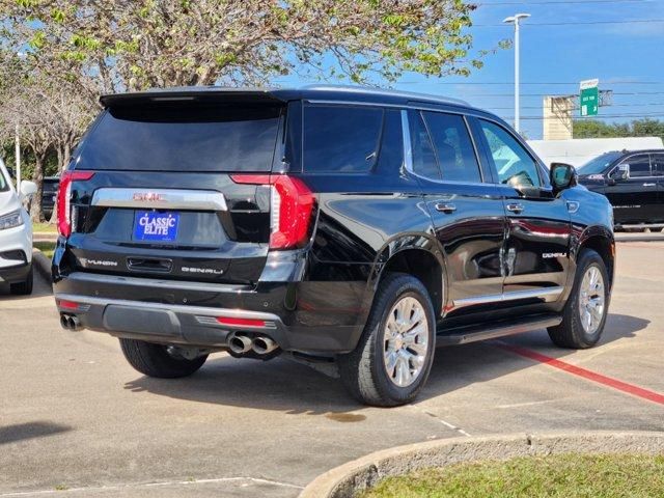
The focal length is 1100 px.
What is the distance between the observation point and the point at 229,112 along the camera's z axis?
6531 mm

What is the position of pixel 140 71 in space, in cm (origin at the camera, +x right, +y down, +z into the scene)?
(-268, -249, 1542)

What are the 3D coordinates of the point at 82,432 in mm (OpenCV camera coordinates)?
(-1409, 1034, 6230)

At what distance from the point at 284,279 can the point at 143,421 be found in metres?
1.28

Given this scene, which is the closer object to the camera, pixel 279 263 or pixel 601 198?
pixel 279 263

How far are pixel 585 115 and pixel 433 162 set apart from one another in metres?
54.2

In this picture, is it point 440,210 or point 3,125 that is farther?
point 3,125

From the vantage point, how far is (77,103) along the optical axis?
30.8 meters

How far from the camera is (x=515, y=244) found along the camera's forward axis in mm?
8055

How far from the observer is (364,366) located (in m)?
6.60

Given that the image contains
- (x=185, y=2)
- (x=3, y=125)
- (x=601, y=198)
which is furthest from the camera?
(x=3, y=125)

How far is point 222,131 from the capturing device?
648 cm

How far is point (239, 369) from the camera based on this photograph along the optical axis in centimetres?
821

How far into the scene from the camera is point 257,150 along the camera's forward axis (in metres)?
6.32

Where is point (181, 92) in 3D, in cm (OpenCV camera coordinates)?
(-90, -93, 657)

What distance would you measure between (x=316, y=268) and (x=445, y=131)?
1.99 meters

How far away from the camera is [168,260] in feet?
20.7

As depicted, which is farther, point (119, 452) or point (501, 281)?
point (501, 281)

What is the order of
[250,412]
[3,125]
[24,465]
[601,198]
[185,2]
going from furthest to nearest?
[3,125] → [185,2] → [601,198] → [250,412] → [24,465]

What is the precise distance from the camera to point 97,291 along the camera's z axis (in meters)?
6.57

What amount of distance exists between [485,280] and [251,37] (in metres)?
8.41

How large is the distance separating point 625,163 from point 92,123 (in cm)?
2017

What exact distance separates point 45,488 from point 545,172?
201 inches
